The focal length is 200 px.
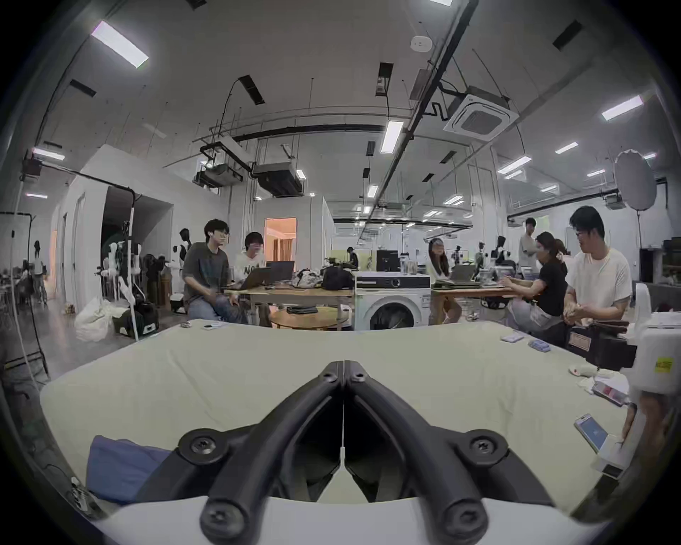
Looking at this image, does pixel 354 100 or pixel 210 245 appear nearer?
pixel 210 245

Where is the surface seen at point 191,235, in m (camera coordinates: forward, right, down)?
(4.189, -3.807, -0.962)

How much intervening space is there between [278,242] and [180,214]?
3294 millimetres

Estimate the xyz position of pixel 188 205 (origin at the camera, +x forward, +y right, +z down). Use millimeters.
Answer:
(4000, -3878, -1726)

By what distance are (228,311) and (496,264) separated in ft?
15.034

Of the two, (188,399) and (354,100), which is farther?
(354,100)

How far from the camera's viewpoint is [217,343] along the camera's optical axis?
0.768 metres

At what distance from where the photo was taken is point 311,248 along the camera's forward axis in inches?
248.73

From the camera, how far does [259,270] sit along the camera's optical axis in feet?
4.806

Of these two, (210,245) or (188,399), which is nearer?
(188,399)

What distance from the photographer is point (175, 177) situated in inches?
134.09

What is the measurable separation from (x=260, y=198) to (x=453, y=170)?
6731 mm

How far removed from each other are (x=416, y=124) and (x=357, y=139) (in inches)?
136.26

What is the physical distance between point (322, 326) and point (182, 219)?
4680mm

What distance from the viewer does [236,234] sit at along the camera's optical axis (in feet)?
18.317

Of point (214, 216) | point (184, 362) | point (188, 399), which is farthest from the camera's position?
point (214, 216)

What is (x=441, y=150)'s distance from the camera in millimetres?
5968

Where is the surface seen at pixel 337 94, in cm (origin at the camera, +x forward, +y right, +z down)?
(379.6, -9.1, -449.7)

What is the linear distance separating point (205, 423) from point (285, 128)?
14.934 ft

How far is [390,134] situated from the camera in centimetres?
319.5

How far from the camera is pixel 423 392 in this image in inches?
19.30

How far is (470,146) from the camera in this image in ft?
16.999

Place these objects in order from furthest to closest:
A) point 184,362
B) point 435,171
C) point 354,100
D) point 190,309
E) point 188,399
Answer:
point 435,171 → point 354,100 → point 190,309 → point 184,362 → point 188,399
